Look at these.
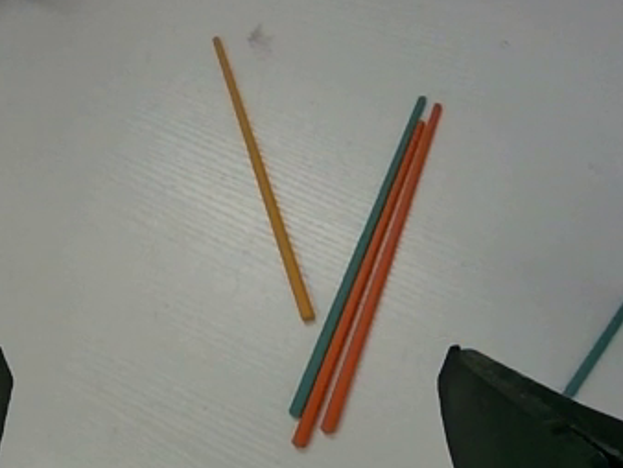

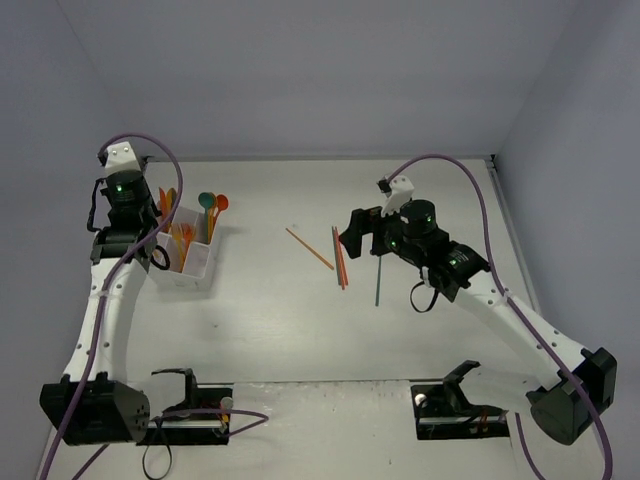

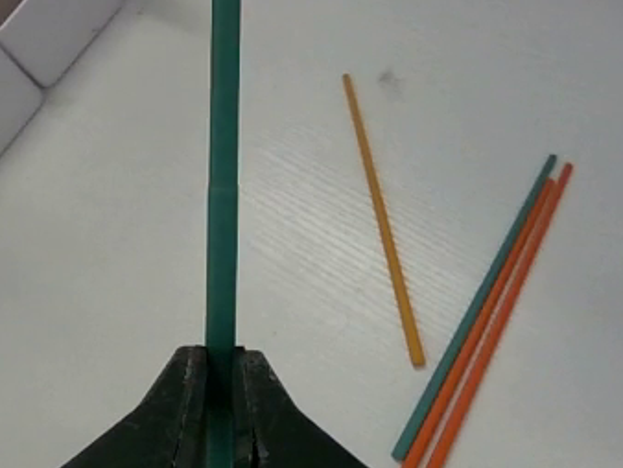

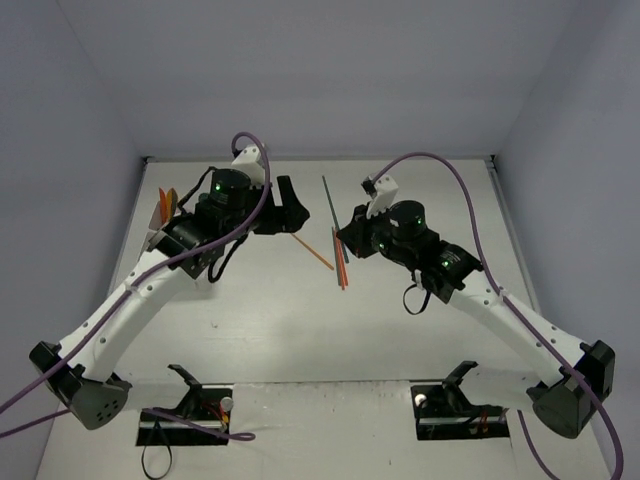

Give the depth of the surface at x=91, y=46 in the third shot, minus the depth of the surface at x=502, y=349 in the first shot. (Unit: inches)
5.9 inches

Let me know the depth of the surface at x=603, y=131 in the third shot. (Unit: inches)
roughly 16.6 inches

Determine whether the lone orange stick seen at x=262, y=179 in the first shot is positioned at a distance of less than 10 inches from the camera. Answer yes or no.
no

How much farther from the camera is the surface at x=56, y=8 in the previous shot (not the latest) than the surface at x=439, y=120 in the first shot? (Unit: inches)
2.4 inches

